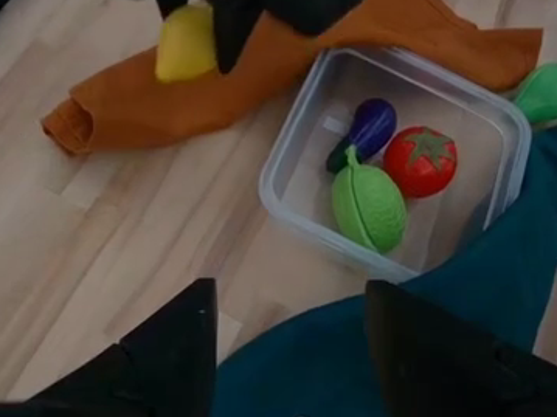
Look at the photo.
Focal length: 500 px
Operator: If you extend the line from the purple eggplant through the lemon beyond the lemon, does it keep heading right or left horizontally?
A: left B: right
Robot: A
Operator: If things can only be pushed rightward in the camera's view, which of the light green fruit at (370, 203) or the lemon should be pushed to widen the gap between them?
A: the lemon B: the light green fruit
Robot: B
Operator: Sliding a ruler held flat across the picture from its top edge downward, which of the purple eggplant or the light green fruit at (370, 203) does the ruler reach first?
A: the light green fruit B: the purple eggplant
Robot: B
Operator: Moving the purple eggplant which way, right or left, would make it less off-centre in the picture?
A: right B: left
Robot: B
